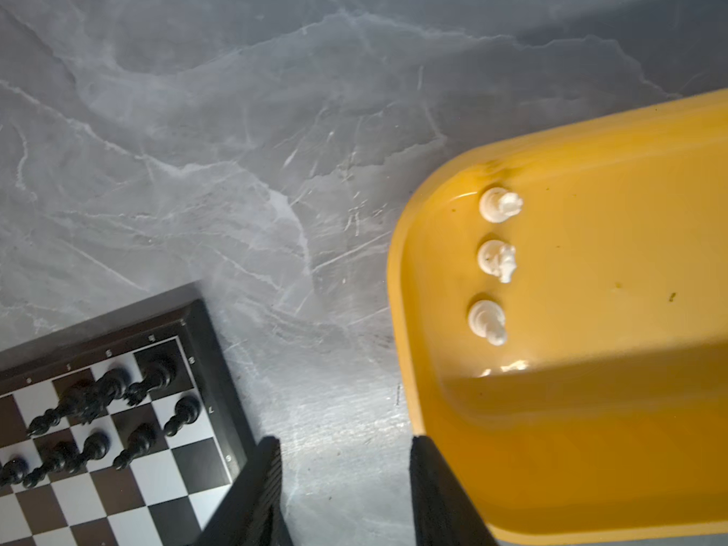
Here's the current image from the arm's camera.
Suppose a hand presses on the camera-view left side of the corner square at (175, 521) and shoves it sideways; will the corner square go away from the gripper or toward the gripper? toward the gripper
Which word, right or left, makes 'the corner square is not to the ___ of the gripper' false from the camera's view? left
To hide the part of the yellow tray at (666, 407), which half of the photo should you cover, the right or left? right
